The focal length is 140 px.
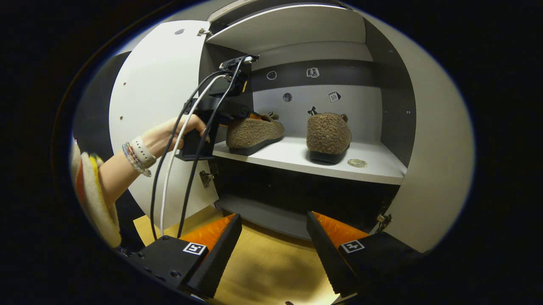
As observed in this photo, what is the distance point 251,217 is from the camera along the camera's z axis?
32.8 centimetres

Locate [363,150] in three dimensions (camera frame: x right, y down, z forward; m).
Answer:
(0.212, -0.015, 0.261)

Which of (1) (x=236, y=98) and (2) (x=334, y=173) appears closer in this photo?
(2) (x=334, y=173)

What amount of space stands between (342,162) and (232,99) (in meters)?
0.42

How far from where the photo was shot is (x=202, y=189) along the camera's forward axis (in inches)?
13.90

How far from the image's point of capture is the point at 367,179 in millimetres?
163

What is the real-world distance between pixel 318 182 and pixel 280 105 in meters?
0.36

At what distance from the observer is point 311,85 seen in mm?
390

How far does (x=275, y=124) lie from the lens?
33.4 centimetres

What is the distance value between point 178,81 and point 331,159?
16.15 inches

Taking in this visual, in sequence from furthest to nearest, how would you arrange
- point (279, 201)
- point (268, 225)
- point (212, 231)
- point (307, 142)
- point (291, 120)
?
1. point (291, 120)
2. point (279, 201)
3. point (268, 225)
4. point (307, 142)
5. point (212, 231)

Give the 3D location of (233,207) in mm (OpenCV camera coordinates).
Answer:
(-117, 178, 368)

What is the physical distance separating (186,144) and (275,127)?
21.8cm

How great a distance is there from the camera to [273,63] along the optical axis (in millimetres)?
418

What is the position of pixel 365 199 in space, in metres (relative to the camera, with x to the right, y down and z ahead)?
(0.293, 0.156, 0.332)

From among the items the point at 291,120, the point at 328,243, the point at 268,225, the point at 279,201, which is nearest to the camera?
the point at 328,243

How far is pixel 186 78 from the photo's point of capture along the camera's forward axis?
248mm

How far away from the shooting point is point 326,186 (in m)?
0.44

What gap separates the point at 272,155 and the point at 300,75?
0.36 m

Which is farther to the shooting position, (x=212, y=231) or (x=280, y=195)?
(x=280, y=195)

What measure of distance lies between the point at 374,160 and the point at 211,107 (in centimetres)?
30.5

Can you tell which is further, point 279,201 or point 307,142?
point 279,201

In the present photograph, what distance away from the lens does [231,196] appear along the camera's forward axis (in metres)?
0.43
